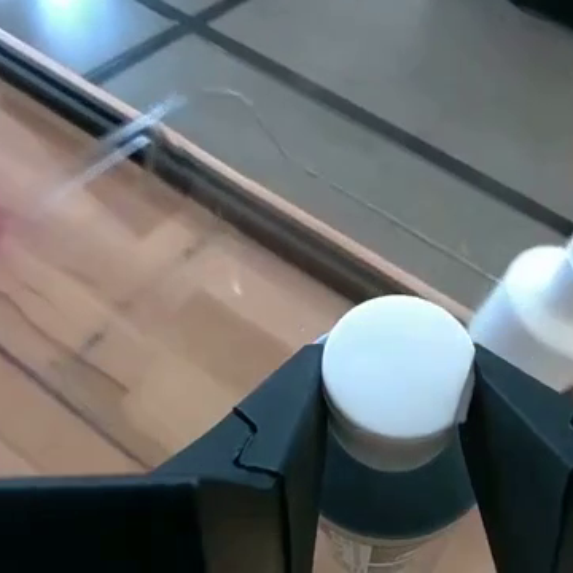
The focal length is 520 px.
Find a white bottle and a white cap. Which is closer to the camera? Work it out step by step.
White bottle: at (551, 323), depth ≈ 18.3 cm
White cap: at (398, 350), depth ≈ 9.4 cm
Comparison: 9.4 < 18.3
Closer to the camera: white cap
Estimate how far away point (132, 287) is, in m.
0.323
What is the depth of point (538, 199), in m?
1.675
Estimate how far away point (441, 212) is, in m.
1.576
